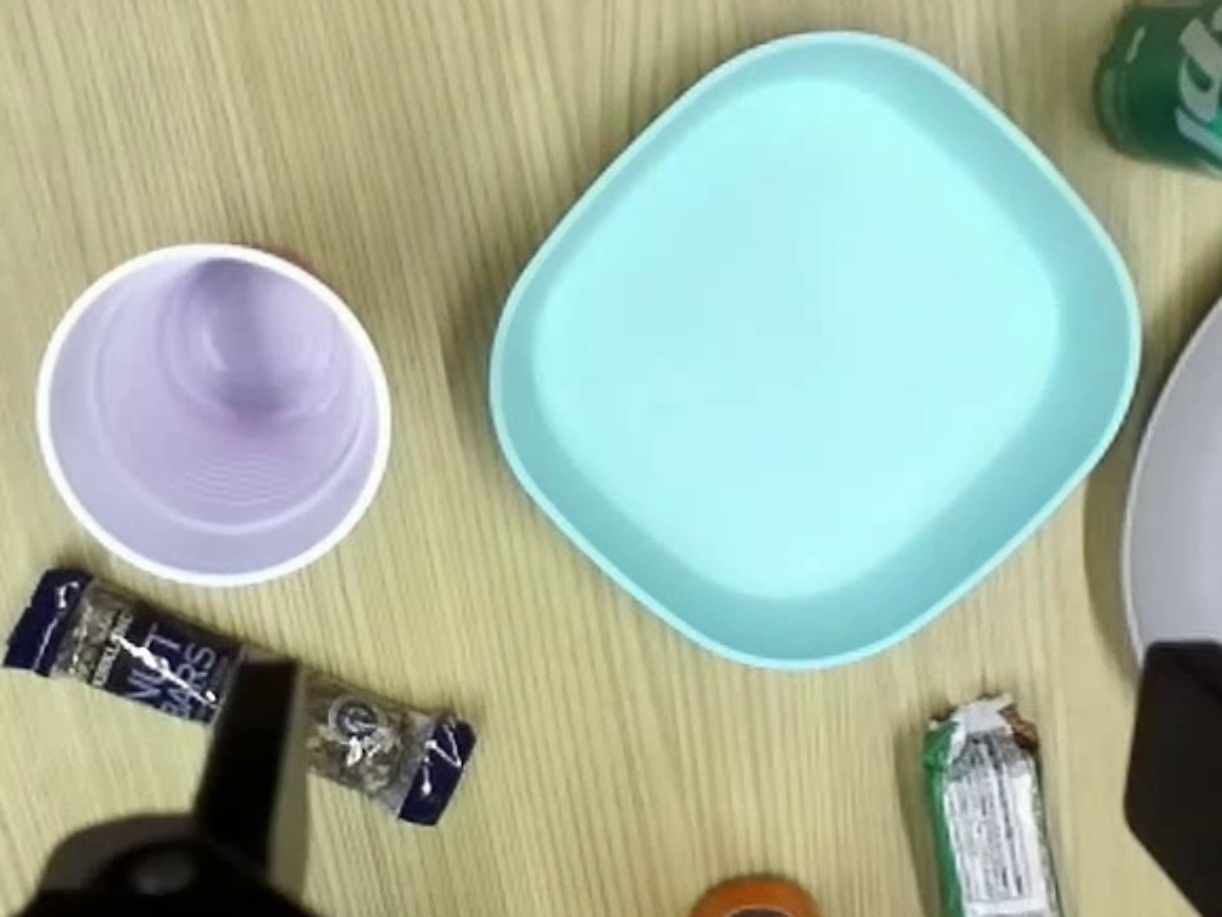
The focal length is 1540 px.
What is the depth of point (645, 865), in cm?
58.0
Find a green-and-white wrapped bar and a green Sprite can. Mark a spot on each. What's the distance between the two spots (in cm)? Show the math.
Green-and-white wrapped bar: pixel (1001, 861), depth ≈ 55.1 cm
Green Sprite can: pixel (1216, 85), depth ≈ 42.3 cm
Offset across the image ≈ 23.8 cm
Depth offset = 55.1 − 42.3 = 12.8 cm
Total distance = √(offset across the image² + depth offset²) = √(23.8² + 12.8²) = 27.0 cm
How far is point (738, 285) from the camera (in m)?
0.515
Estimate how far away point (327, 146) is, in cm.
50.2
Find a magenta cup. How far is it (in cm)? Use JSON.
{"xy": [220, 416], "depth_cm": 51.5}
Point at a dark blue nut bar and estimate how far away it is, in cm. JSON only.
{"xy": [152, 650], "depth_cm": 53.8}
